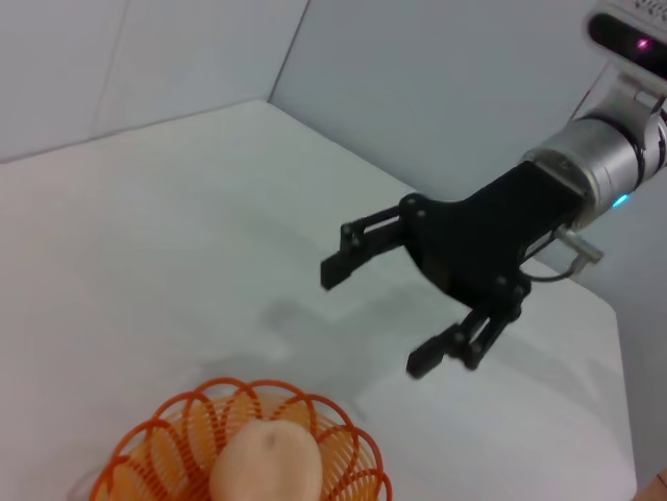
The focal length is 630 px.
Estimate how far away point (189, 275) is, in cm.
51.1
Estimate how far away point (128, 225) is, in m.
0.53
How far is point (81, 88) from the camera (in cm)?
56.0
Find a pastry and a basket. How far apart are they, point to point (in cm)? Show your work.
Pastry: pixel (266, 463), depth ≈ 32.5 cm
Basket: pixel (146, 448), depth ≈ 32.2 cm
Offset across the image ≈ 6.1 cm
Depth offset = 32.5 - 32.2 = 0.3 cm
Distance = √(offset across the image² + depth offset²) = √(6.1² + 0.3²) = 6.1 cm
